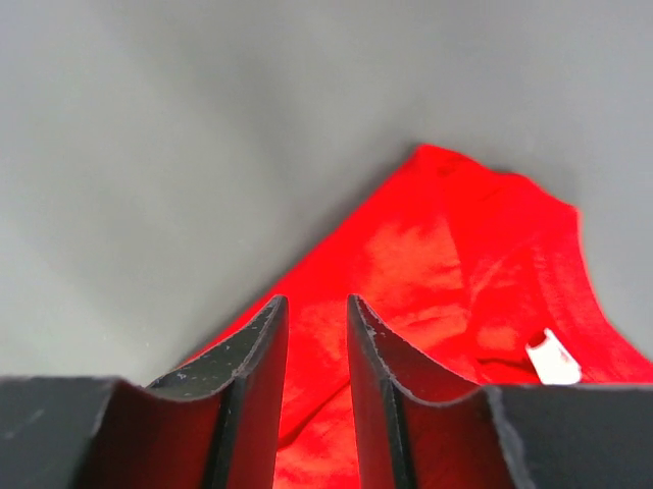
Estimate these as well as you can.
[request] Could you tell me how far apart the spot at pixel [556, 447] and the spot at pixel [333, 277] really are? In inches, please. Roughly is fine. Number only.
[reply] 7
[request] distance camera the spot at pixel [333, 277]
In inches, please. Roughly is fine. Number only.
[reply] 8
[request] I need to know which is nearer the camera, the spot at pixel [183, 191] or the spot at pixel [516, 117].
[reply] spot at pixel [516, 117]
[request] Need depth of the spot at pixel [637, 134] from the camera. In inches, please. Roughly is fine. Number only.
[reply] 7
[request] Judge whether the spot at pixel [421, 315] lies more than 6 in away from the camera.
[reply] yes
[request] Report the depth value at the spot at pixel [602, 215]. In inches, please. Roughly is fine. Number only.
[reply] 7
